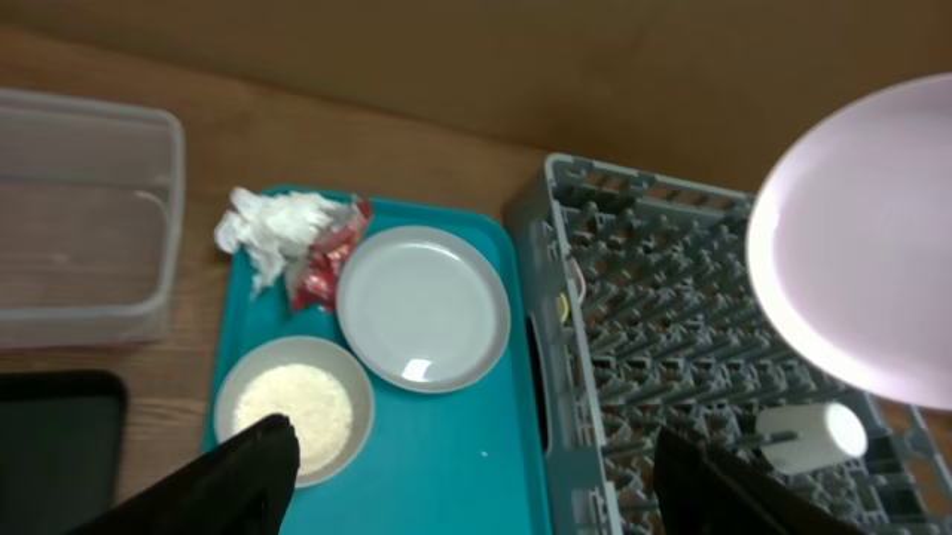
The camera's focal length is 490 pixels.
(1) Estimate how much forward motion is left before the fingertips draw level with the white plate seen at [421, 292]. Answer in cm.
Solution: 39.1cm
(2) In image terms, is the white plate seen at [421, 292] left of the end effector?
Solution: yes
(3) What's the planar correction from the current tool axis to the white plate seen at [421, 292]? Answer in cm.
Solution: left by 6.1cm, then down by 18.3cm
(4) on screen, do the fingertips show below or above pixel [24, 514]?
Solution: above
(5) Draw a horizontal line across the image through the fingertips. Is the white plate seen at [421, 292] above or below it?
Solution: above
